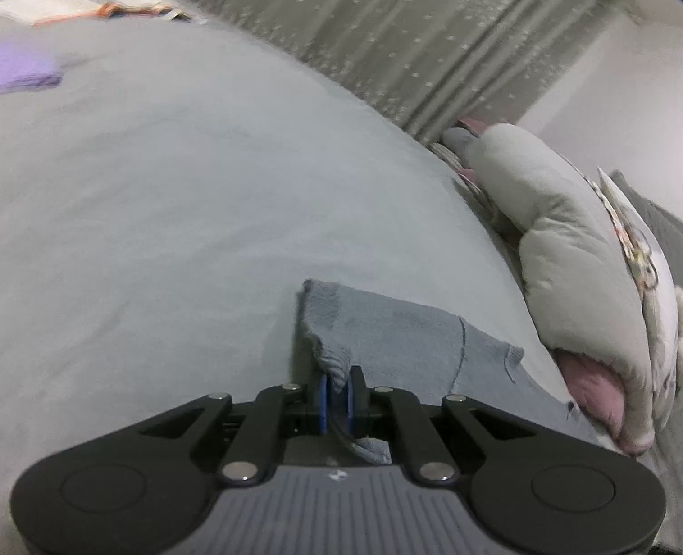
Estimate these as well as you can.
Query: Which one's further back, the bed @ <176, 215> or the grey-blue knit garment @ <405, 335>?
[1] the grey-blue knit garment [2] the bed
Result: [1]
Query: Which one's further back, the spot at pixel <387, 275> or the spot at pixel <449, 97>?
[1] the spot at pixel <449, 97> [2] the spot at pixel <387, 275>
Result: [1]
Query: Which one's further back, the spot at pixel <563, 374> or the spot at pixel <439, 375>?
[1] the spot at pixel <439, 375> [2] the spot at pixel <563, 374>
Result: [2]
Query: Which one's further back, the spot at pixel <507, 200> or the spot at pixel <532, 274>?
[1] the spot at pixel <532, 274> [2] the spot at pixel <507, 200>
Result: [2]
Query: Estimate the real-world distance between the bed @ <176, 215> and the grey-blue knit garment @ <405, 335>.
[1] 33.7 centimeters [2] 17.4 centimeters
Result: [2]
